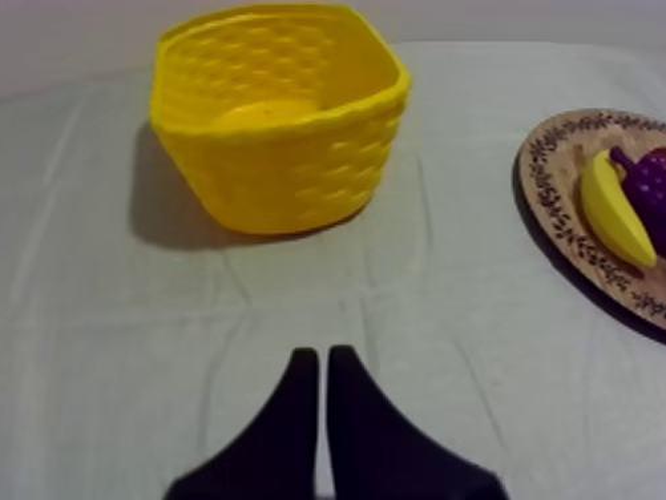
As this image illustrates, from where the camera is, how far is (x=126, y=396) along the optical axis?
0.30m

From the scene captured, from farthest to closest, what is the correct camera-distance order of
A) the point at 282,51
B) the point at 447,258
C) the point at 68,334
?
the point at 282,51
the point at 447,258
the point at 68,334

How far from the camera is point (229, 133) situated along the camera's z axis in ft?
1.01

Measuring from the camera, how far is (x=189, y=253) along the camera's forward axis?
15.62 inches

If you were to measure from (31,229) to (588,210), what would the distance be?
0.50 meters

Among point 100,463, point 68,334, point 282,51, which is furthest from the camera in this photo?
point 282,51

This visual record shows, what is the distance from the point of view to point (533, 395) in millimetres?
302

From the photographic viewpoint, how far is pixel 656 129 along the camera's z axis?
50.8 centimetres

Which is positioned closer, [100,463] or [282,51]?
[100,463]

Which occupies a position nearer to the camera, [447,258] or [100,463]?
[100,463]

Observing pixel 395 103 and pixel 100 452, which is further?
pixel 395 103

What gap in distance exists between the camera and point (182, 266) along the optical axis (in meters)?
0.39

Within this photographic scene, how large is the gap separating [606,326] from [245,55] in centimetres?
42.2

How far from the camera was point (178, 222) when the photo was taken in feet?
1.38

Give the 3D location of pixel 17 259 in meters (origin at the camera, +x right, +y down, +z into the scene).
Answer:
(-0.279, 0.008, 0.394)

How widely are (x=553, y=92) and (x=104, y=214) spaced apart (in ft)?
1.75

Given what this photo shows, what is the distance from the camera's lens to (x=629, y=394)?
29.6cm

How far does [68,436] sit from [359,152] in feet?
0.90

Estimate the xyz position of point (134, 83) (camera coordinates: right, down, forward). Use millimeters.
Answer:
(-258, -219, 613)

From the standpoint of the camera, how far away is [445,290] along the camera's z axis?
0.37 m

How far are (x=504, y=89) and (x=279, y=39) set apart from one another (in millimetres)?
276

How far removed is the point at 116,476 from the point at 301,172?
231mm

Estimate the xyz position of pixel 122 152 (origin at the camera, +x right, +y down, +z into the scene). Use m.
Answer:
(-0.219, -0.103, 0.501)
